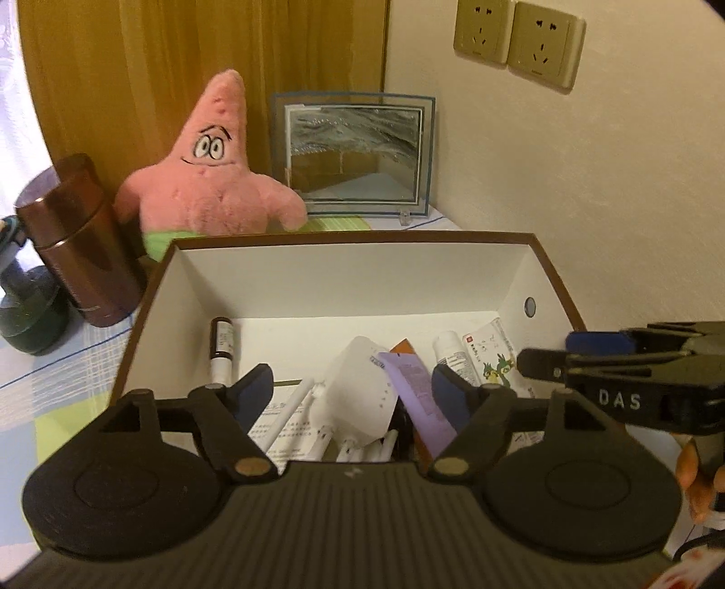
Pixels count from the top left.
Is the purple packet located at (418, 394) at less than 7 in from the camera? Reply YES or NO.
NO
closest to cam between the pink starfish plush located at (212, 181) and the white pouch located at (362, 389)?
The white pouch
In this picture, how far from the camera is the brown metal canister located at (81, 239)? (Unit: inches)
Approx. 10.8 in
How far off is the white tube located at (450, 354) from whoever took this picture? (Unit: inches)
Approx. 12.0 in
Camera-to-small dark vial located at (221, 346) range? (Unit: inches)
Approx. 12.2 in
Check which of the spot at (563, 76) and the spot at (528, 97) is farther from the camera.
The spot at (528, 97)
